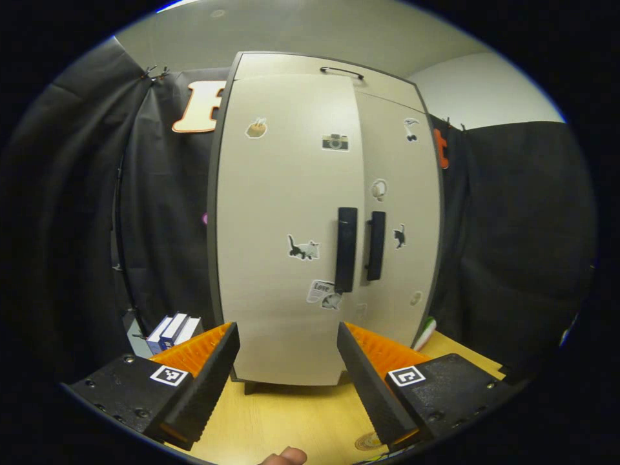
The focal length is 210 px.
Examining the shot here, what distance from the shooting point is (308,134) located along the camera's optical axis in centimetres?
31.0

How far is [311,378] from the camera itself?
33.7 centimetres

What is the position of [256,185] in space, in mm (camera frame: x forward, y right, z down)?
(321, -86, -87)

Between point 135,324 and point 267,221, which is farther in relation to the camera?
point 135,324

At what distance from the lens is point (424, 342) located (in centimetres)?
60.1

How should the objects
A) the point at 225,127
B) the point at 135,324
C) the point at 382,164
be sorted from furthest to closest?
the point at 135,324 → the point at 382,164 → the point at 225,127

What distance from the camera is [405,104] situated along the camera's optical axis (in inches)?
16.08

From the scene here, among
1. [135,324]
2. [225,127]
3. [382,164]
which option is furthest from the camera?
[135,324]

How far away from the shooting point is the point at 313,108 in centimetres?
30.4

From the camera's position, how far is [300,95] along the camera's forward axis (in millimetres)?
302

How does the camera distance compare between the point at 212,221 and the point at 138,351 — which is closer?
the point at 212,221

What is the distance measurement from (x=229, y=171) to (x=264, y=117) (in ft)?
0.43

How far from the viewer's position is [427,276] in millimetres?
426

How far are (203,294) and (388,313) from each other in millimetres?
598

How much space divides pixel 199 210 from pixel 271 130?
1.421 ft

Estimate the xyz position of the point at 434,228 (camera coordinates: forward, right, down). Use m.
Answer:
(0.424, 0.295, -0.012)

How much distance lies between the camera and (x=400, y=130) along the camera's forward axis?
404mm

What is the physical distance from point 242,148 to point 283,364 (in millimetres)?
471

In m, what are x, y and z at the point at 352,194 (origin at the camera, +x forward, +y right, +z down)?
(0.317, 0.069, -0.068)

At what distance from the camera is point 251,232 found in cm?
32.5

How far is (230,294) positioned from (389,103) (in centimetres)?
60.4

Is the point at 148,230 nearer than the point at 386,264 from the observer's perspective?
No

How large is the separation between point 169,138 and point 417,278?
909 millimetres
